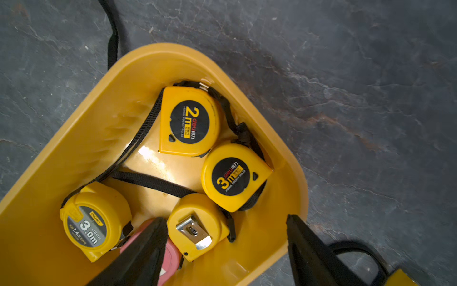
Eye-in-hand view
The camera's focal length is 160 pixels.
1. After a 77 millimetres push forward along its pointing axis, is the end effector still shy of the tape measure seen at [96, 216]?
Nope
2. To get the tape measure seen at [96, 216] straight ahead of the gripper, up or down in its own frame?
Down
